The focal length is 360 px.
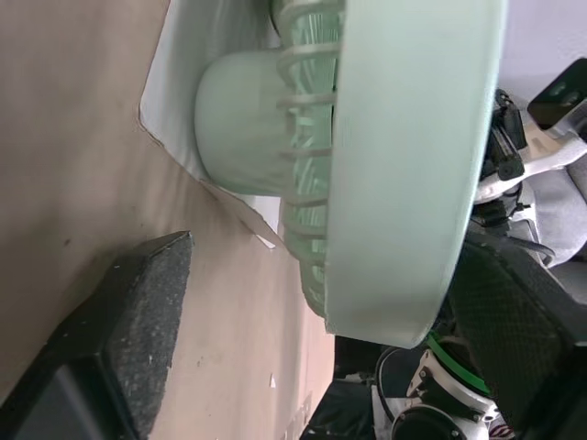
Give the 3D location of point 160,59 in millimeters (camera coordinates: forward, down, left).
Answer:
(103, -45, 38)

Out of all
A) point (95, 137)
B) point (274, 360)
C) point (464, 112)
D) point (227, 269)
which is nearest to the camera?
point (464, 112)

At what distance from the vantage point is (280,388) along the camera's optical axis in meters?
0.28

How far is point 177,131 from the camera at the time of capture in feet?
0.37

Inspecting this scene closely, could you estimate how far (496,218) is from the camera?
9.67 inches

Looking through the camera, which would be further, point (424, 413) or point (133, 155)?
point (424, 413)

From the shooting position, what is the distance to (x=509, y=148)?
0.23 m

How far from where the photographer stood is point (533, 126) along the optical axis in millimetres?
236

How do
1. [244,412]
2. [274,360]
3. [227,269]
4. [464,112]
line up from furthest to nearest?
1. [274,360]
2. [244,412]
3. [227,269]
4. [464,112]

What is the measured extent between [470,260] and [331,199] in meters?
0.04

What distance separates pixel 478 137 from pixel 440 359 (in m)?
0.27

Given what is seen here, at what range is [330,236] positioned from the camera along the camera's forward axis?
6.8 centimetres

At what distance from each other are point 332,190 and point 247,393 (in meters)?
0.18

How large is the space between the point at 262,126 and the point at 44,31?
0.06 metres

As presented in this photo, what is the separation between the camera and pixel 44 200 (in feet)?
0.23

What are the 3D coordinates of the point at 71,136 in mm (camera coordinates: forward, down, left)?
(76, -17, 47)

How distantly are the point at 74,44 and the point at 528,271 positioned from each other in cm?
10.1

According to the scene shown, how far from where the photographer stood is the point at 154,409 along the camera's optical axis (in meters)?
0.07

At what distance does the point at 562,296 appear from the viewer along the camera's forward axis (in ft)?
0.21

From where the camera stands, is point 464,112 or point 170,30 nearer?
point 464,112

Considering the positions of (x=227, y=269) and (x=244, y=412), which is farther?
(x=244, y=412)

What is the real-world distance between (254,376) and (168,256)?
0.16 meters

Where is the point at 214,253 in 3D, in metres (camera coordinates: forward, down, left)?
(0.149, 0.014, 0.033)
